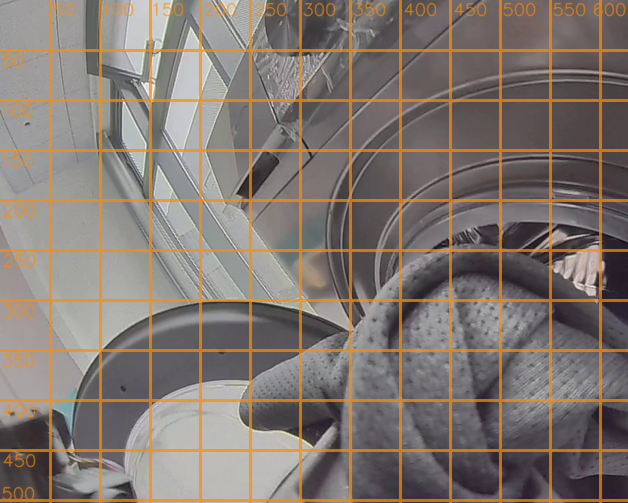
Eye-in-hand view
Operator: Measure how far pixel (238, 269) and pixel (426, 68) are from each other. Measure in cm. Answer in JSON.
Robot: {"answer_cm": 268.8}
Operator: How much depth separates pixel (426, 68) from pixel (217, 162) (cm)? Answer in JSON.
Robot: {"answer_cm": 26.0}
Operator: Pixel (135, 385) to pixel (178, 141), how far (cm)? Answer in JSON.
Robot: {"answer_cm": 250.1}
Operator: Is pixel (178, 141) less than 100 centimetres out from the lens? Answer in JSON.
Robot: {"answer": false}
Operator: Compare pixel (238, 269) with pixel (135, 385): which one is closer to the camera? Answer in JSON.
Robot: {"answer": "pixel (135, 385)"}
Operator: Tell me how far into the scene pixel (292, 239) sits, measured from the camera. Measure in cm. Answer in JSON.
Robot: {"answer_cm": 39.3}
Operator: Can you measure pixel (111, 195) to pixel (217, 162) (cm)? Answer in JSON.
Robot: {"answer_cm": 390.3}
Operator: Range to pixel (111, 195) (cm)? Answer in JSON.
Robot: {"answer_cm": 364.8}
